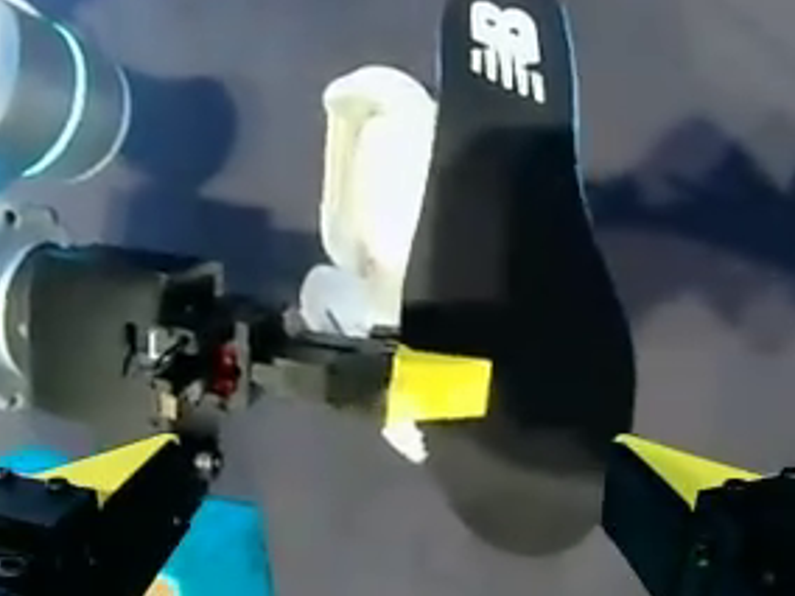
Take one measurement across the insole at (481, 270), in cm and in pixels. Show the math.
Physical size: about 7.2 cm
Opposite edges: (406, 286), (595, 248)
Size in pixels = sqrt((595 - 406)^2 + (286 - 248)^2) = 193 px
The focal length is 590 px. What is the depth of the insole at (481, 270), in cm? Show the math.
Distance = focal length * physical size / size in pixels = 590 * 7.2 / 193 = 22.0 cm
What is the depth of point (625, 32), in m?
0.417
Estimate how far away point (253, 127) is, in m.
0.510
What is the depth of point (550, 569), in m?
0.437
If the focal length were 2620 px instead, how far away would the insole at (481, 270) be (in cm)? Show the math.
Distance = focal length * physical size / size in pixels = 2620 * 7.2 / 193 = 97.7 cm
